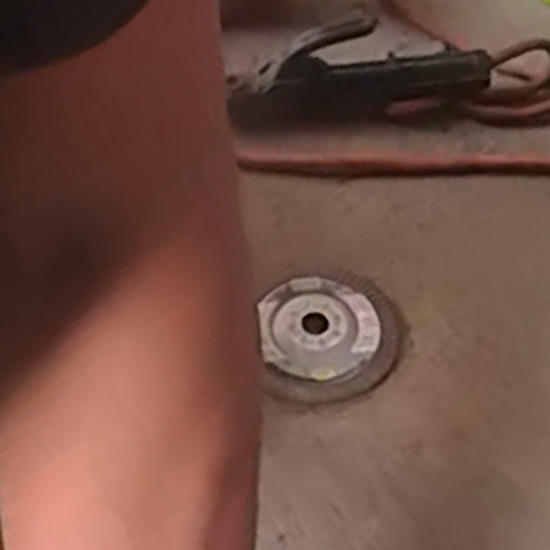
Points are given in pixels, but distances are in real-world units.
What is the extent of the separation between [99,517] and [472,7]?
1.926 ft

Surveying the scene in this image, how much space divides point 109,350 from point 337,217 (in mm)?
369

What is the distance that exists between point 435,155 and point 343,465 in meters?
0.239

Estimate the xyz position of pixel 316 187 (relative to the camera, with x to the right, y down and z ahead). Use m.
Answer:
(0.026, -0.055, 0.676)

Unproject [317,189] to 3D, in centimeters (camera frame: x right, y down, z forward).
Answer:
(2.7, -5.4, 67.5)

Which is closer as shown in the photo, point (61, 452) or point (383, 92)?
point (61, 452)

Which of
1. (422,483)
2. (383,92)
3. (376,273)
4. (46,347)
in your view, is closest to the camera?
(46,347)

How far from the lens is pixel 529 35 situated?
779mm

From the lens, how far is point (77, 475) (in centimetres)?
31.9

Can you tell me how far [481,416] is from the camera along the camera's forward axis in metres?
0.591

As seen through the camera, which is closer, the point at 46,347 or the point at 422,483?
the point at 46,347

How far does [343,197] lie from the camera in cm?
67.4

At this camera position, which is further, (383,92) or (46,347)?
(383,92)

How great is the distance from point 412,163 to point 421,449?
20.9 centimetres

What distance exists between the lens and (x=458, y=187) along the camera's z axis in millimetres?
691

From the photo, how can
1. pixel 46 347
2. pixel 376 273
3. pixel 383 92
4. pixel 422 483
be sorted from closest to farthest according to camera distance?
pixel 46 347, pixel 422 483, pixel 376 273, pixel 383 92

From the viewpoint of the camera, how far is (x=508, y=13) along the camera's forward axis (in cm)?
80.0

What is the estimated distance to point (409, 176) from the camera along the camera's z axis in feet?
2.280

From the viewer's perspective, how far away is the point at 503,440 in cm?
58.1

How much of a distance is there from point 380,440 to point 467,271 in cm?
13.1

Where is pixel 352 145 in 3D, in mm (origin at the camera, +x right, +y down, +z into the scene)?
(51, -85, 700)

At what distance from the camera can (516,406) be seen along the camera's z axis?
593 mm

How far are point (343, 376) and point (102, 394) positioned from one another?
0.299 meters
